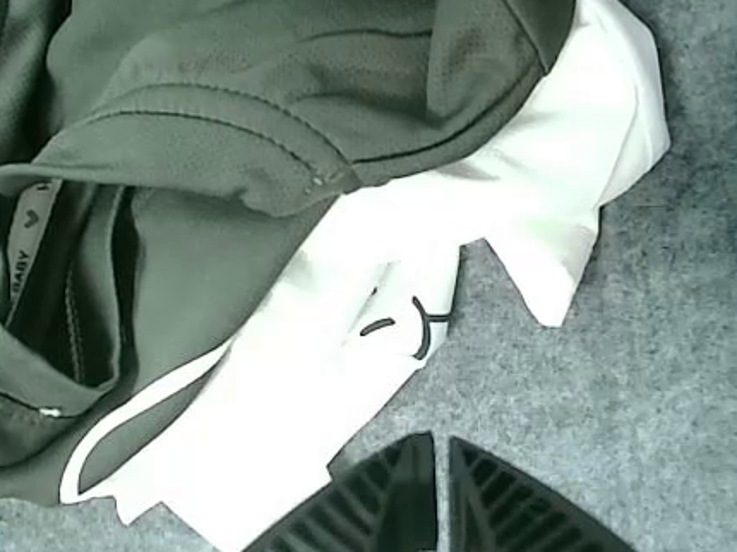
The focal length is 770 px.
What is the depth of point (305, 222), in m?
0.178
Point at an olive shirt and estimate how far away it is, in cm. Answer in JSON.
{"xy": [192, 83], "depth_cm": 17.1}
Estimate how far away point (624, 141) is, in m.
0.185
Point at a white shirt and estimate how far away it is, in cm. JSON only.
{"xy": [449, 237], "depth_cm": 18.2}
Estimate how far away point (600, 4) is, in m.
0.182
